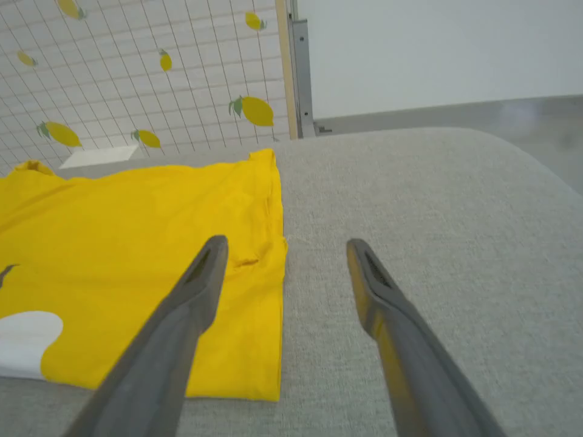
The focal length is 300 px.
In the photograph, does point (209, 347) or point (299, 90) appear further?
point (299, 90)

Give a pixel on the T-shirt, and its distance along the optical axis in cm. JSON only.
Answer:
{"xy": [100, 230], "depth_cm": 25.9}

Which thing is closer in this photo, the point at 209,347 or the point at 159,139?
the point at 209,347

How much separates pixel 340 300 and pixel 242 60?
0.71 metres

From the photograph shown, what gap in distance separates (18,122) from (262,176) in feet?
3.16

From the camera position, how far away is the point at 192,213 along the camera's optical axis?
26.6 centimetres

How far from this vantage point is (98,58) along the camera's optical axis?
711 mm

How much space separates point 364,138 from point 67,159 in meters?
0.92

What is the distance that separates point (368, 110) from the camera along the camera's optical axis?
999mm

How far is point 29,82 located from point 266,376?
1005mm

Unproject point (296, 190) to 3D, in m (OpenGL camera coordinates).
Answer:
(0.005, 0.027, -0.288)

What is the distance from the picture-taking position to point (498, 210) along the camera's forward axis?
254 mm

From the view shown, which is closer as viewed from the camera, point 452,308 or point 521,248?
point 452,308

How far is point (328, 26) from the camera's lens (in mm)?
824

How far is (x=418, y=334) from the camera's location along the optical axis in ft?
0.23

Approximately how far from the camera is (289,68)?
2.434ft

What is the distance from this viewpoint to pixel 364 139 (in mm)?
365

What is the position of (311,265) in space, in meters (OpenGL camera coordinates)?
(0.015, -0.034, -0.219)
